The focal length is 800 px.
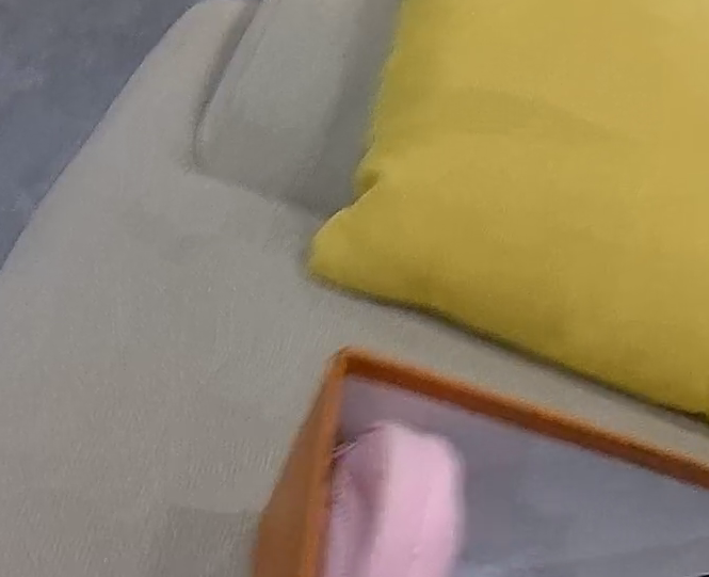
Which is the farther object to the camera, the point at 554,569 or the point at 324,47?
the point at 324,47

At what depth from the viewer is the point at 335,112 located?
526 mm

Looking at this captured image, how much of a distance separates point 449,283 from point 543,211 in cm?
6.3

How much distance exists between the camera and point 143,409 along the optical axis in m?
0.36

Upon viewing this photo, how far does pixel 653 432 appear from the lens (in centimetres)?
43.3

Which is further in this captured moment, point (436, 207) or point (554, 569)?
point (436, 207)

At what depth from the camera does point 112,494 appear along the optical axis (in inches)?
12.98

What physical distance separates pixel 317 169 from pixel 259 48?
0.346 ft

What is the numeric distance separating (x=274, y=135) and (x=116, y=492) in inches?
10.61

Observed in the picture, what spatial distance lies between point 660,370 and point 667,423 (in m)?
0.04

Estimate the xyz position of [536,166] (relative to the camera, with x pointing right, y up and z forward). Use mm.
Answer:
(96, 67, 420)

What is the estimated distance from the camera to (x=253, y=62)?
53.6 cm

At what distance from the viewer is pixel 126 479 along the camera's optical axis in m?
0.34

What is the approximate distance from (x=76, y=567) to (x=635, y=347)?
1.018 feet

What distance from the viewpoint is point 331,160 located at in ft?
1.70

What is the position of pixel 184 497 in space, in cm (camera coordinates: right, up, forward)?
(-7.7, -9.0, 34.1)

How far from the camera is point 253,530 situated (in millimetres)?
340

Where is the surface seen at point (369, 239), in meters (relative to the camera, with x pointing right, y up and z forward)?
(0.008, 0.026, 0.427)

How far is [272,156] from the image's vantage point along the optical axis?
20.26 inches

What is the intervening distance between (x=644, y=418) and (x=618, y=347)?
5.2 centimetres
